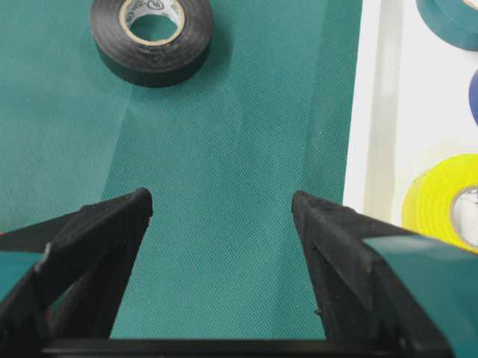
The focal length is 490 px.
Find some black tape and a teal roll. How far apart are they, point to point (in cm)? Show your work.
Black tape: pixel (143, 63), depth ≈ 26.9 cm
Teal roll: pixel (452, 19), depth ≈ 30.3 cm
Difference across the image ≈ 19.0 cm
Depth difference = 30.3 − 26.9 = 3.4 cm
Straight-line distance = √(difference across the image² + depth difference²) = √(19.0² + 3.4²) = 19.3 cm
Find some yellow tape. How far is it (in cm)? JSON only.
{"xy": [429, 203], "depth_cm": 26.4}
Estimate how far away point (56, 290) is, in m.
0.088
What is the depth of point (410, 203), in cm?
27.3
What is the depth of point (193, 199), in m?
0.270
